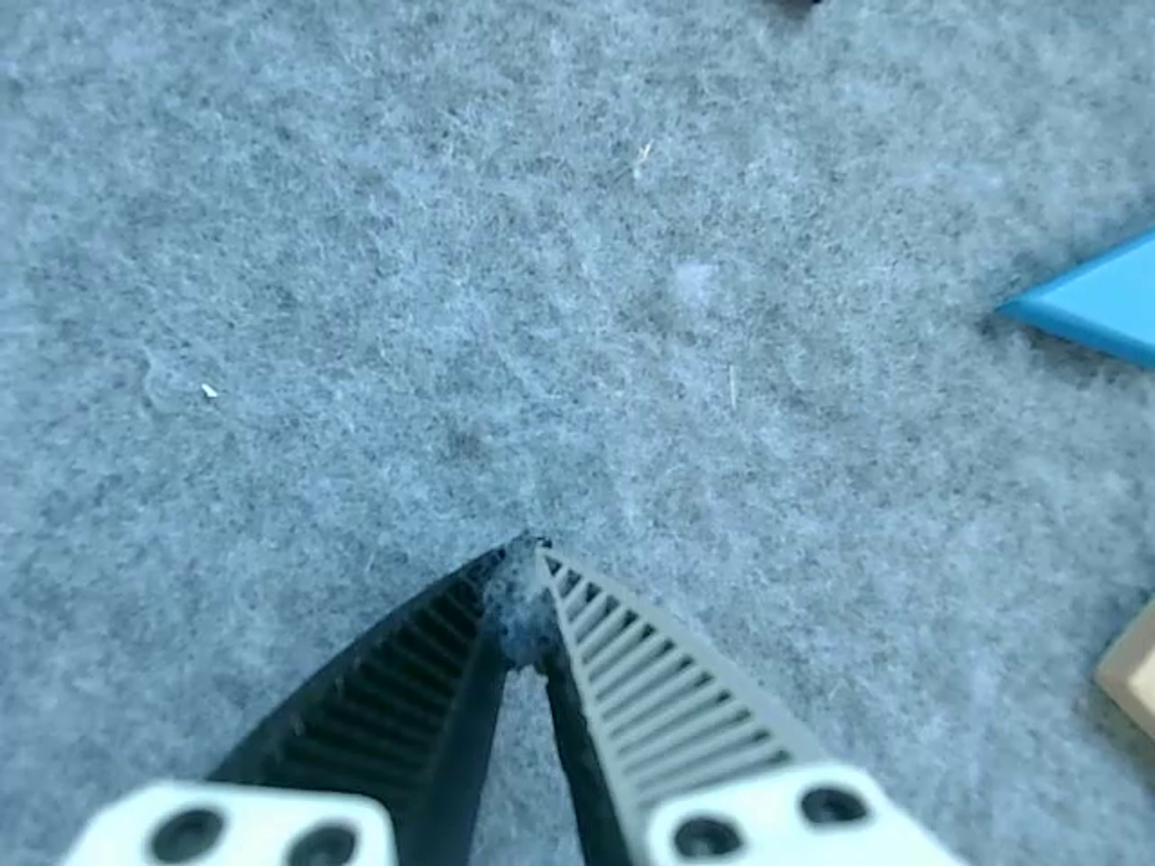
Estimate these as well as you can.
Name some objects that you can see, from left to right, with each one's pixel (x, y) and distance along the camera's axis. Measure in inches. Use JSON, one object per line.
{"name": "small black object", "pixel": [188, 834], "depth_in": 2.8}
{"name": "small black object", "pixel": [825, 805], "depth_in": 2.9}
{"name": "blue triangular block", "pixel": [1107, 304], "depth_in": 5.2}
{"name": "light wooden block", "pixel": [1127, 672], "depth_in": 5.2}

